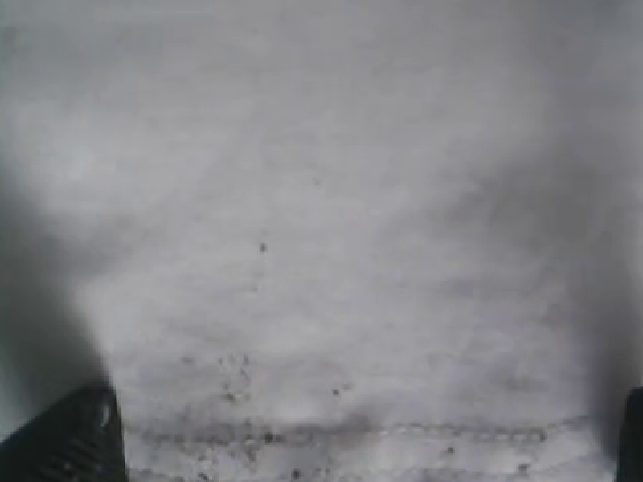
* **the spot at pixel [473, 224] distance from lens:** 11 centimeters.
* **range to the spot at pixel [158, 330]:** 12 centimeters.
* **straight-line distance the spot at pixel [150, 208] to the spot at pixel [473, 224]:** 5 centimeters.
